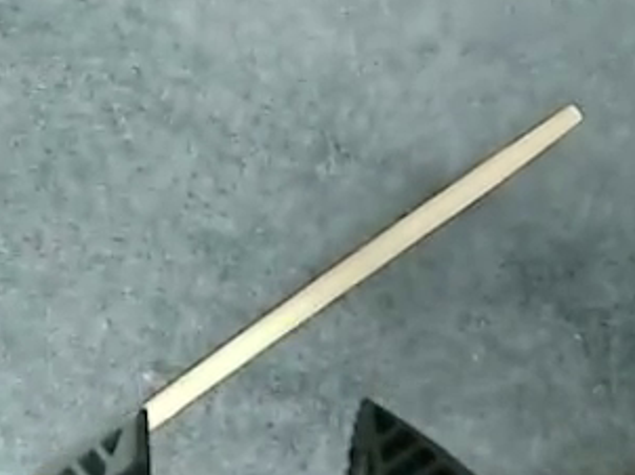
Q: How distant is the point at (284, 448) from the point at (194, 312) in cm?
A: 3.5 cm
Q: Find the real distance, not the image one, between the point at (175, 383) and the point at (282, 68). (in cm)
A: 7.2 cm
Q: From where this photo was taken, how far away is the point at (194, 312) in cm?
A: 20.2 cm
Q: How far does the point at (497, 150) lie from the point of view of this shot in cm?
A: 20.9 cm
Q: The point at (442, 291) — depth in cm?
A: 20.7 cm
